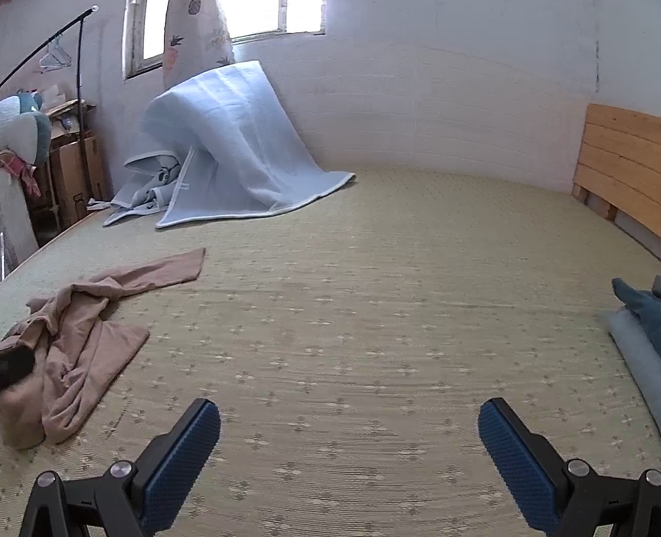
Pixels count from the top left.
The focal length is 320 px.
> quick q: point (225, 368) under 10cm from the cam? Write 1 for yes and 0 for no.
0
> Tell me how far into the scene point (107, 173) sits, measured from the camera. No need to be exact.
126cm
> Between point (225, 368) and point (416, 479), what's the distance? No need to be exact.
22cm
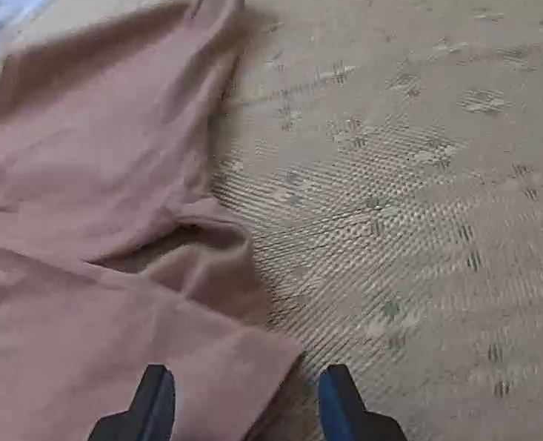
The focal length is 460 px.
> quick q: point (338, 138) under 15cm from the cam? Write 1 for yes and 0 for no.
0
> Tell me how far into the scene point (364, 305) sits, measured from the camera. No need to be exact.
17cm
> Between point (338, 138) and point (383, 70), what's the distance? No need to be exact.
6cm
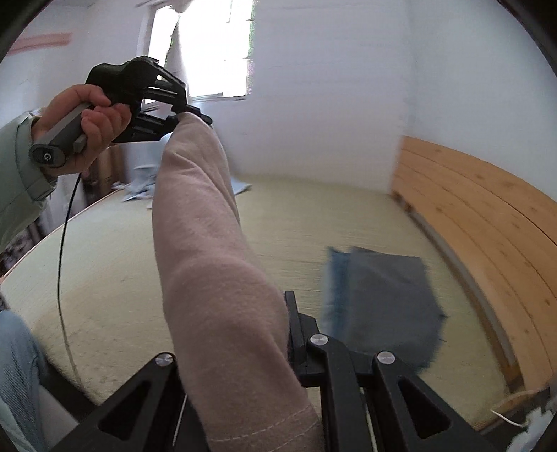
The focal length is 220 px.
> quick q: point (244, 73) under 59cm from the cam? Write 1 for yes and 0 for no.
0
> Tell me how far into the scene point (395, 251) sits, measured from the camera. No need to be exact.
82cm
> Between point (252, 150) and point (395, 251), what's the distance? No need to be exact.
114cm
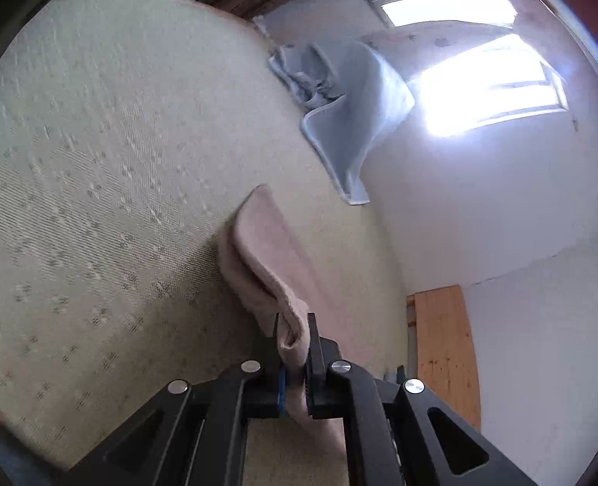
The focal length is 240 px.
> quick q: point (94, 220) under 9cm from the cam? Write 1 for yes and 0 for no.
0
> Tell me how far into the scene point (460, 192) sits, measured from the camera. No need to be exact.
125cm
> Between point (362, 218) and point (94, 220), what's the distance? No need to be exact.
99cm
